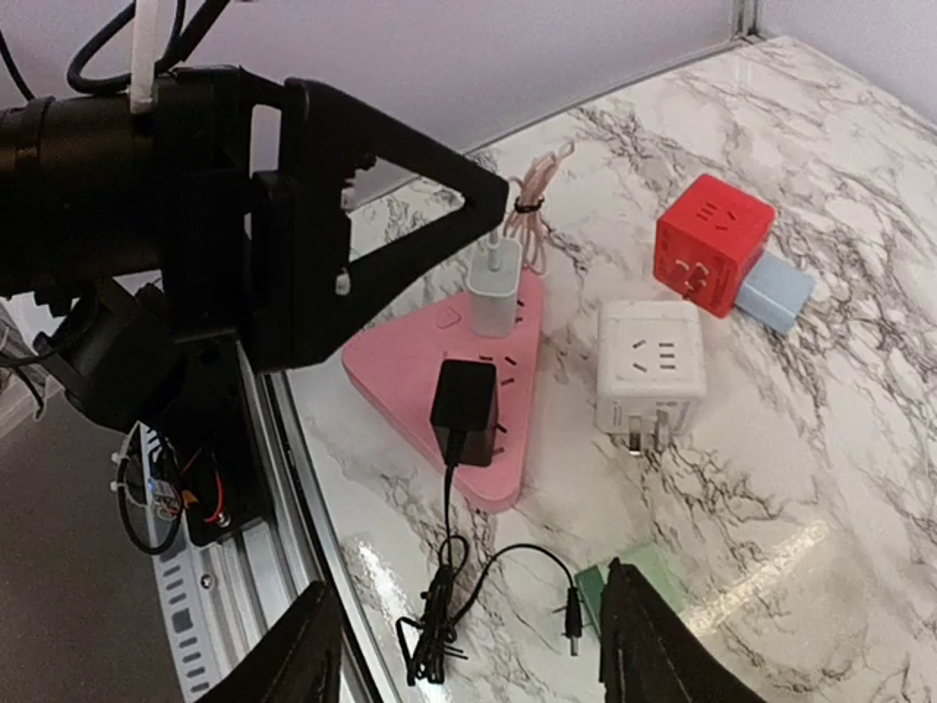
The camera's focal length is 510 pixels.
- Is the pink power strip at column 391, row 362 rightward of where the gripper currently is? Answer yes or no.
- No
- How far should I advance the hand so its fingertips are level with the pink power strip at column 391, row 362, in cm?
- 20.5 cm
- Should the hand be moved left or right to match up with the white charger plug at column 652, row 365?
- Right
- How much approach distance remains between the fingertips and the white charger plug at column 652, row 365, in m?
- 0.149 m
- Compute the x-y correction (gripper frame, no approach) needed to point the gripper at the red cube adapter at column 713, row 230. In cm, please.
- 15.3 cm right, 3.2 cm up
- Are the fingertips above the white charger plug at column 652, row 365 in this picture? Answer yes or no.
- No
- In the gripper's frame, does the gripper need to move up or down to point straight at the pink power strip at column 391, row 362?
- Down
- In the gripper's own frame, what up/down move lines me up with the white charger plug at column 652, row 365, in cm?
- 2.5 cm down
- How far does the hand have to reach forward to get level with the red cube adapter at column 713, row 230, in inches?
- 8.3 in
